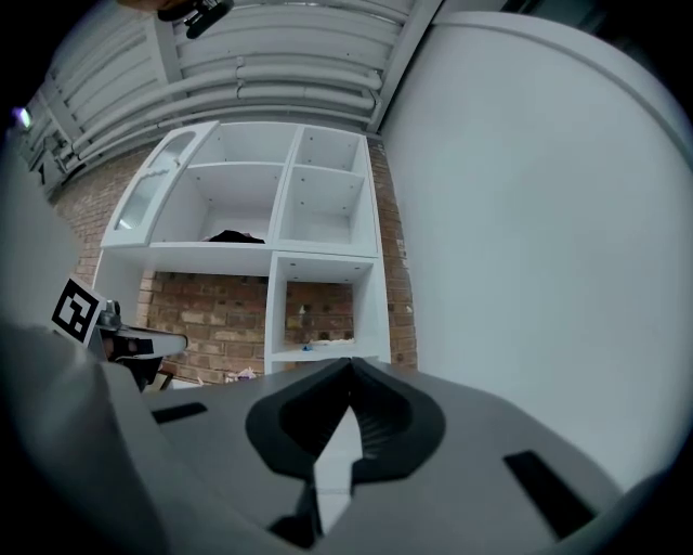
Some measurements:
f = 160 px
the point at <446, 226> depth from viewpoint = 57.3 centimeters
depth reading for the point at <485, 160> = 36.8 centimeters
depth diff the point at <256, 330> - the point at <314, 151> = -9.6 centimeters
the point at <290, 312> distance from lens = 62.8 centimeters
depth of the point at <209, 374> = 47.2 centimeters
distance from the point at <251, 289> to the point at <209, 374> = 39.0 centimeters
